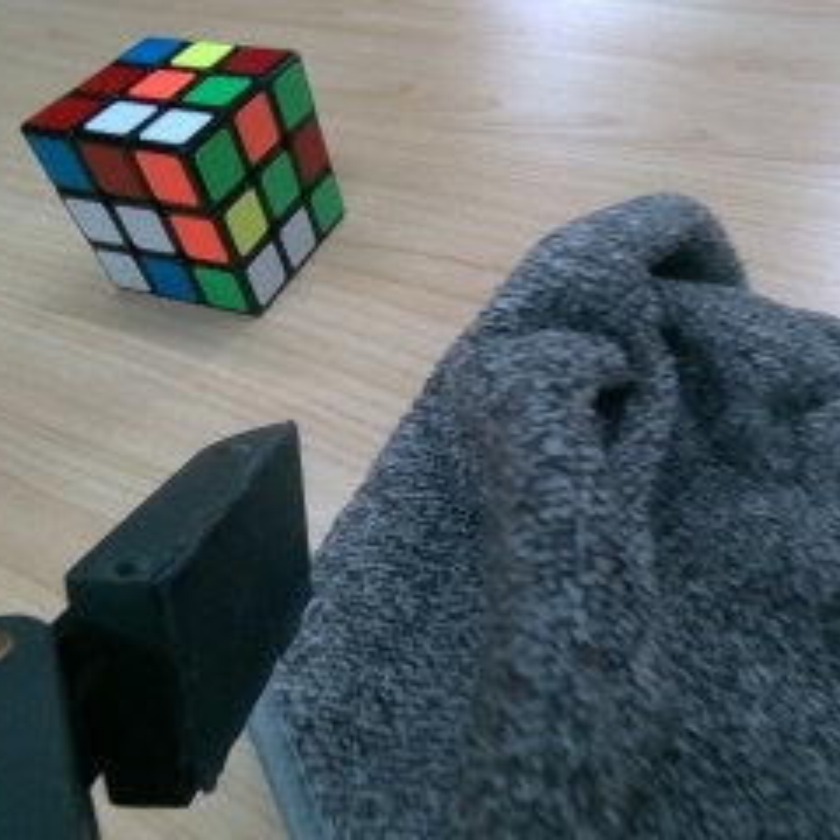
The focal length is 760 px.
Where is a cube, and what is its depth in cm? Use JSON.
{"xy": [183, 152], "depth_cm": 19.4}
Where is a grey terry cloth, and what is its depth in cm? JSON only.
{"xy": [589, 663], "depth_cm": 9.9}
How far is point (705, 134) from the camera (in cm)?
27.6
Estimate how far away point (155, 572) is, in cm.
6.4
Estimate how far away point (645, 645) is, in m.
0.107
